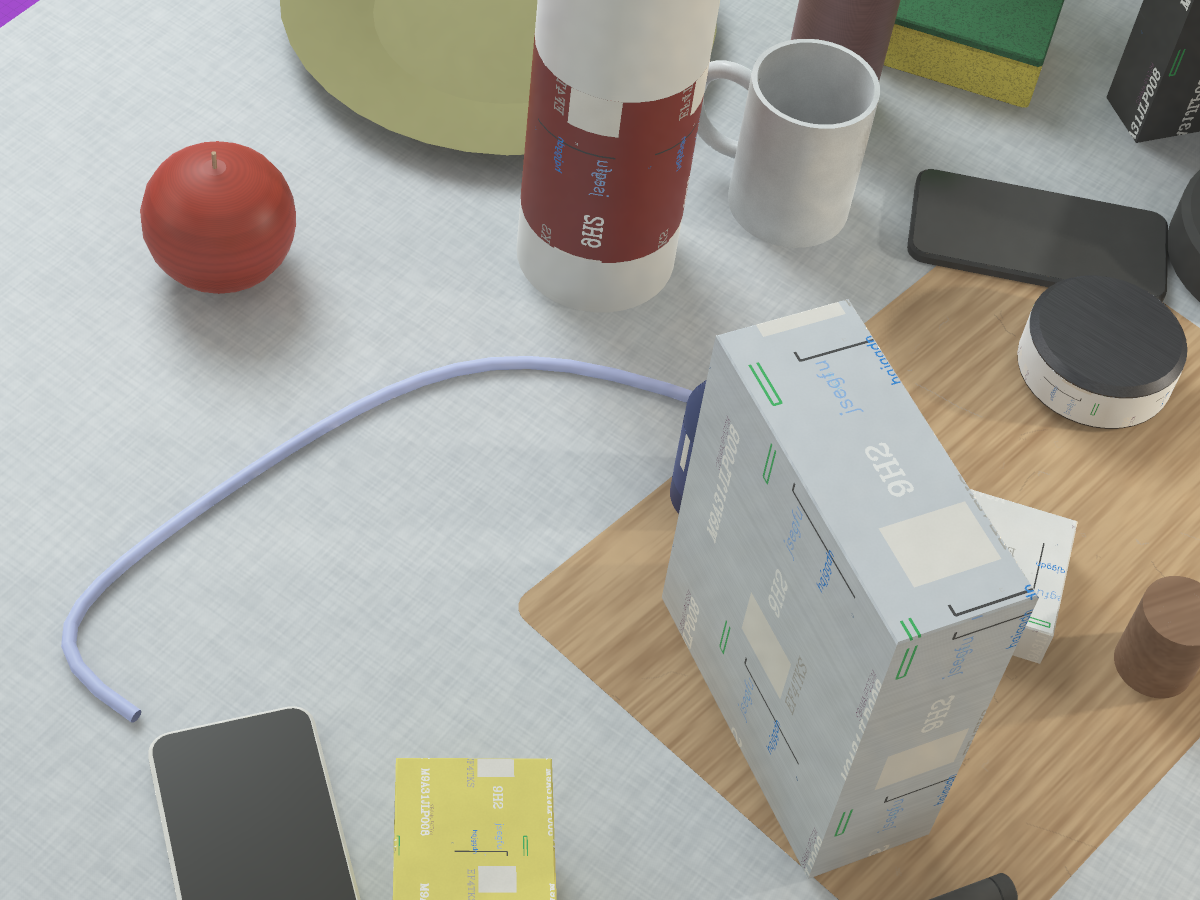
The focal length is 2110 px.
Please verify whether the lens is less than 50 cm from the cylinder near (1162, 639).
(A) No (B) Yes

A

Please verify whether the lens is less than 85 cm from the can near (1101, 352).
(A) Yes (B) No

B

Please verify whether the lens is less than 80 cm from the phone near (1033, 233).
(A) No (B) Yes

A

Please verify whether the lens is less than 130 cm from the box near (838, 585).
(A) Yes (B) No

A

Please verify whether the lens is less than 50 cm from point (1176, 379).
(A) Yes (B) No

B

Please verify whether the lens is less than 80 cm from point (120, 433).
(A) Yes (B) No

B

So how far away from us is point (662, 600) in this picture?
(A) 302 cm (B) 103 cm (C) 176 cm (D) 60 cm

B

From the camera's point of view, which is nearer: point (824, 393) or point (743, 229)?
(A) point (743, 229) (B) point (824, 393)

B

